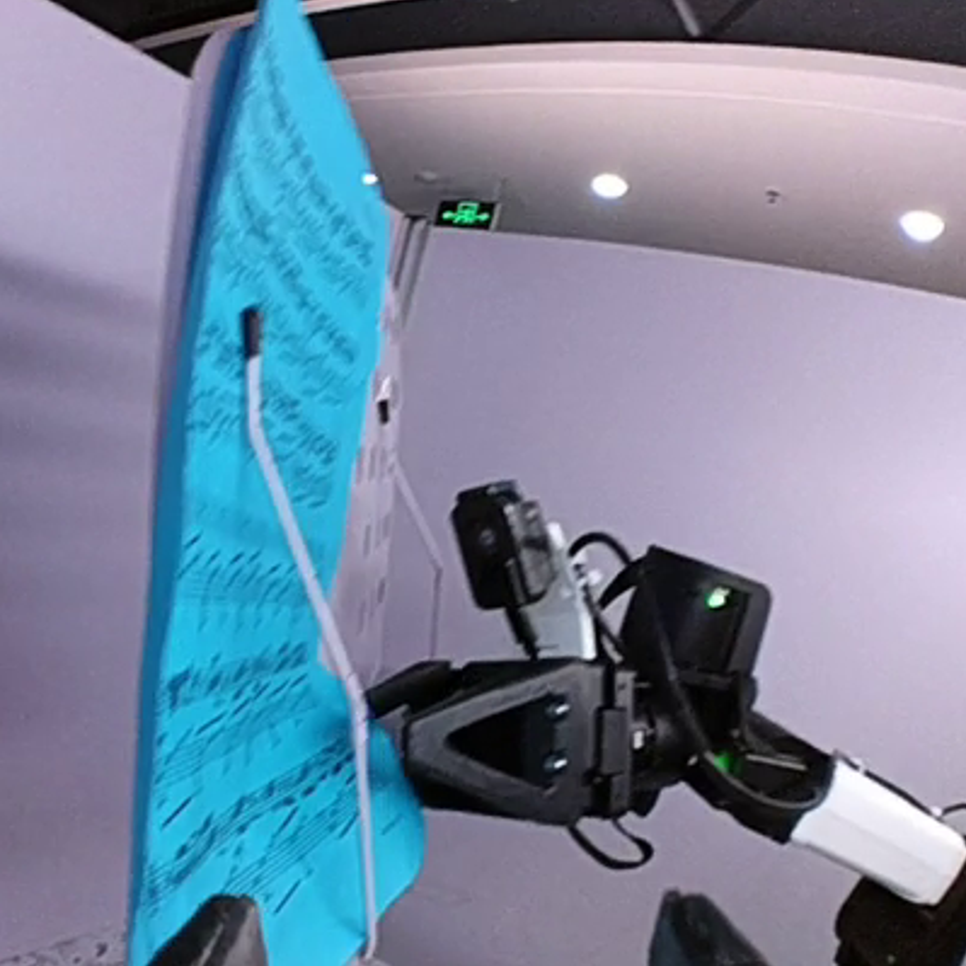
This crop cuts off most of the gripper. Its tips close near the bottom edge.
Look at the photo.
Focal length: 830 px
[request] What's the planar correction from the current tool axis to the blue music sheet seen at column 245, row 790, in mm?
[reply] Left 56 millimetres; down 67 millimetres.
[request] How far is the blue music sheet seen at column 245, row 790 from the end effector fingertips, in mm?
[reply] 127 millimetres.
